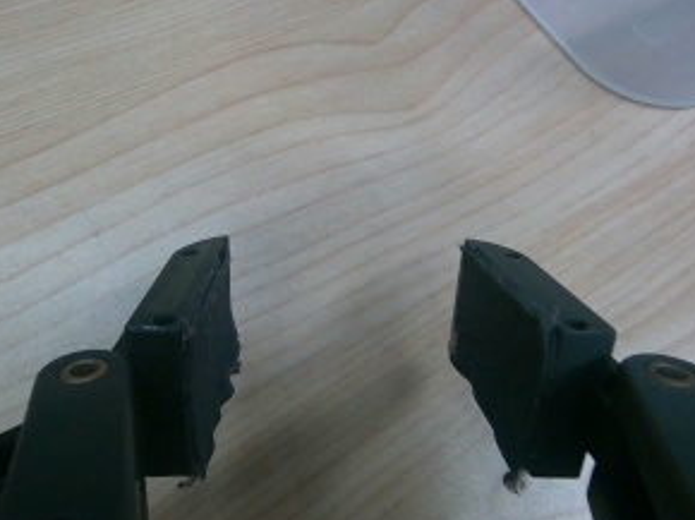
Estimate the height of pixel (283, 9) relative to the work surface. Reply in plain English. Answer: Its height is 0.0 centimetres.
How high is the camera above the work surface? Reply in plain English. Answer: The camera is at 12.0 centimetres.
